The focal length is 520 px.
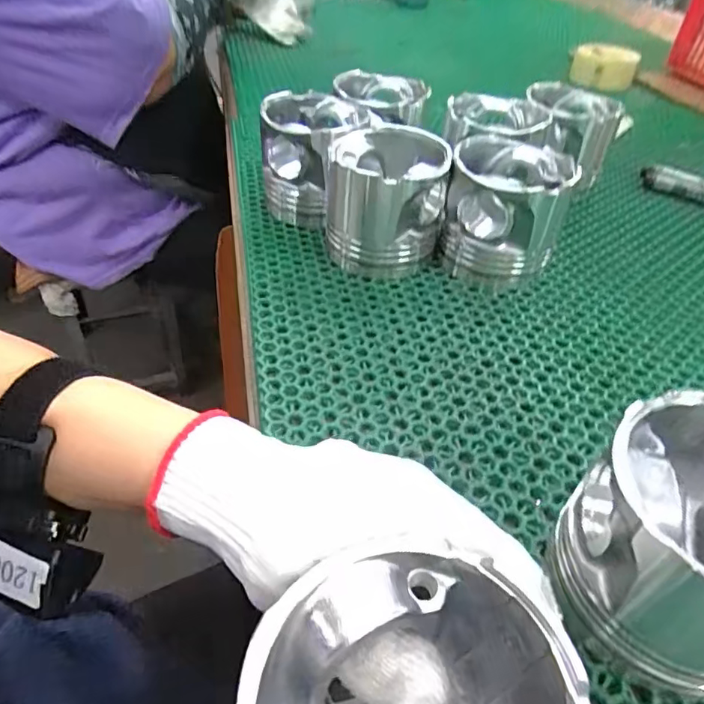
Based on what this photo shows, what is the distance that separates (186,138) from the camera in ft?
3.709

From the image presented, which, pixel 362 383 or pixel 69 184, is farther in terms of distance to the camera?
pixel 69 184

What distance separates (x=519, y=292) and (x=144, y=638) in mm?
386

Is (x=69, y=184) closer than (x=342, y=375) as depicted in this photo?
No

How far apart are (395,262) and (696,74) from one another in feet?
2.592

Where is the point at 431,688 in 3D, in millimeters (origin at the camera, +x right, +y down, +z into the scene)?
(25, 108, 167)

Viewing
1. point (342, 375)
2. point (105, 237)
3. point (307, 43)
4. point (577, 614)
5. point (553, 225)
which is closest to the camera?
point (577, 614)

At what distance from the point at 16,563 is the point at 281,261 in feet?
0.936

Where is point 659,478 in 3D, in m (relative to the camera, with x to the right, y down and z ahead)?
(0.124, 0.051, 0.212)

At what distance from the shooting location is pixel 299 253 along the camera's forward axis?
45.0 centimetres

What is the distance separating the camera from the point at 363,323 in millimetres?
384

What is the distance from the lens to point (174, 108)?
1.003m

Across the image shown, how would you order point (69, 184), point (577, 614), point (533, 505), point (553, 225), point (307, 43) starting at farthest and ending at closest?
1. point (307, 43)
2. point (69, 184)
3. point (553, 225)
4. point (533, 505)
5. point (577, 614)

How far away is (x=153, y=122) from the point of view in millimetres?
1073

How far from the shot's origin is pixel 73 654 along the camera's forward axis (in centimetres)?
34.9

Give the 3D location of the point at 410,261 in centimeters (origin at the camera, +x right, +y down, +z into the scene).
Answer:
(4.7, -7.3, 42.3)

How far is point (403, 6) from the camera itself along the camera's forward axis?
1321 mm

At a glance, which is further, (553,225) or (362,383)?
(553,225)

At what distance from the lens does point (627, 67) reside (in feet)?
2.644

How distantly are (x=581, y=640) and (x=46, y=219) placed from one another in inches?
33.39

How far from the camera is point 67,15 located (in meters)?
0.587

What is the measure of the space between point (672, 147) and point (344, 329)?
0.574 meters

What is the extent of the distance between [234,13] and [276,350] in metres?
0.760
